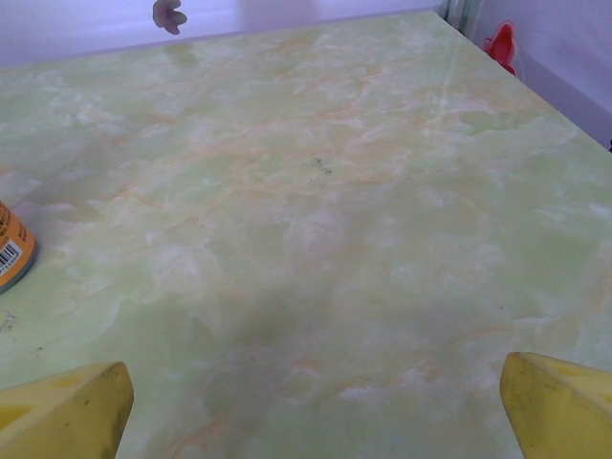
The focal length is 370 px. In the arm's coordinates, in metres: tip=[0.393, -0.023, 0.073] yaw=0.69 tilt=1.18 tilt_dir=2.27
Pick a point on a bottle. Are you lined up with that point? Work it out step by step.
Bottle: pixel (17, 243)
Spot straight below the gripper: (320, 440)
Offset right in the image ≈ -0.150 m
Offset up in the image ≈ 0.086 m
Image right, in the arm's axes = (cos(yaw), sin(yaw)) = (cos(0.69), sin(0.69)) = (0.771, 0.637)
Image up, in the arm's axes = (-sin(yaw), cos(yaw)) = (-0.637, 0.771)
Move = offset right * image right + offset up * image up = -0.150 * (0.771, 0.637) + 0.086 * (-0.637, 0.771) = (-0.170, -0.029) m
Goal = tip + move = (0.393, -0.023) + (-0.170, -0.029) = (0.223, -0.052) m
Distance to move = sqrt((-0.170)^2 + (-0.029)^2) = 0.172 m
Lined up (within 0.02 m)? 0.172 >= 0.02, so no
